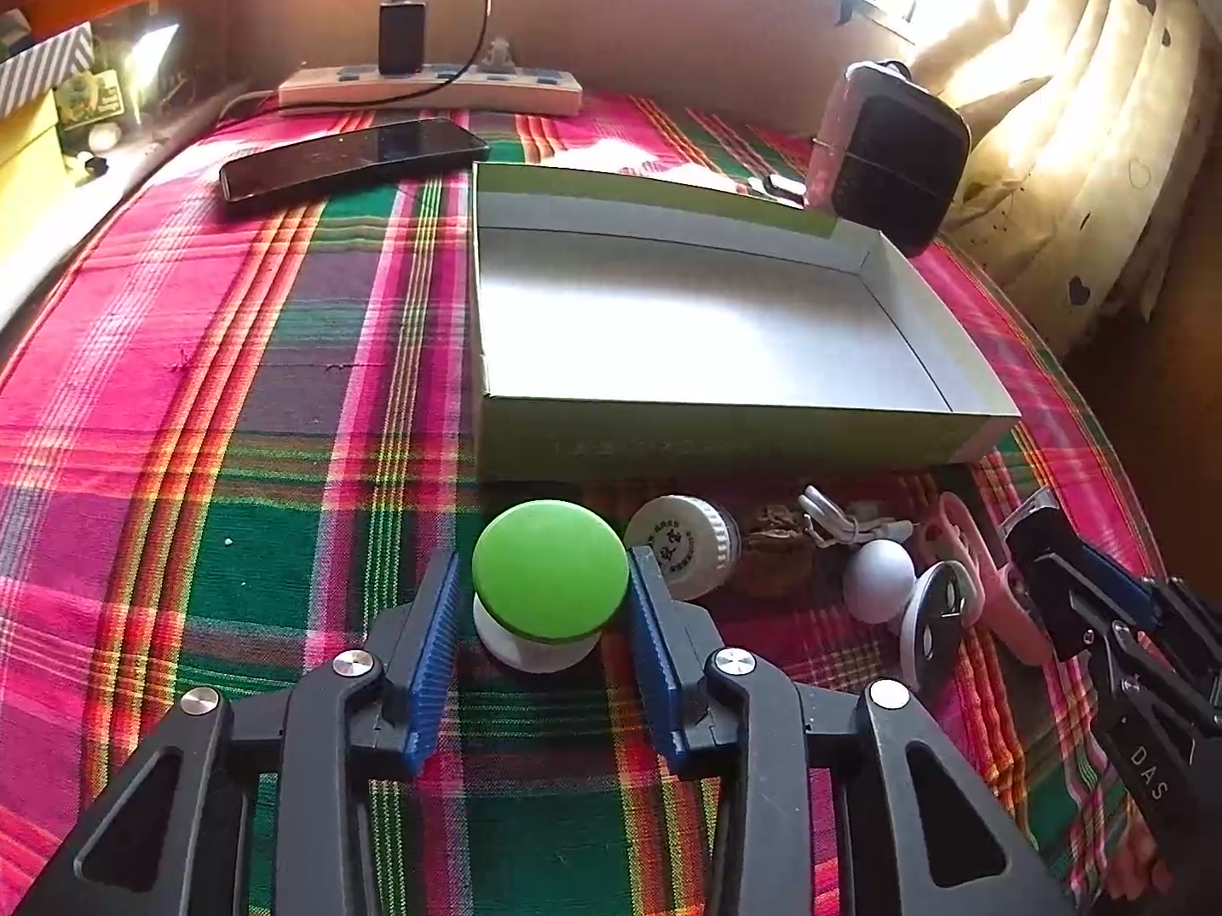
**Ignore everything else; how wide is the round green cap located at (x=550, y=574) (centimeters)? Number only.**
3.2

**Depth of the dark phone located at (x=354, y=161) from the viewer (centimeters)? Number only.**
25.5

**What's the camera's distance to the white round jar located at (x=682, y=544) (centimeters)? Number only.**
12.1

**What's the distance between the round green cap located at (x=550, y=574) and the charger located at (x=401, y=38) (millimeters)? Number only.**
427

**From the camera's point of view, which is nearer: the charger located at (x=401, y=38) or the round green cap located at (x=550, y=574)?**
round green cap

